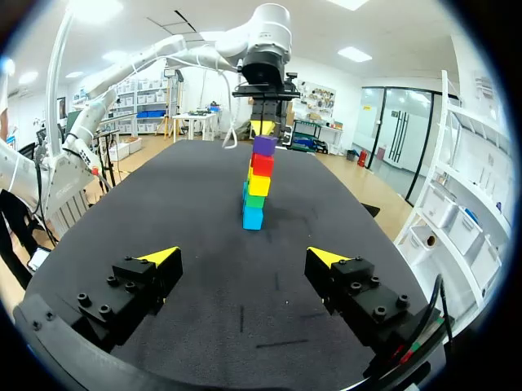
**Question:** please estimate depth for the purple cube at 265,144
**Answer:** 271 millimetres

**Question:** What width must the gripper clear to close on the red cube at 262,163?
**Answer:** 34 millimetres

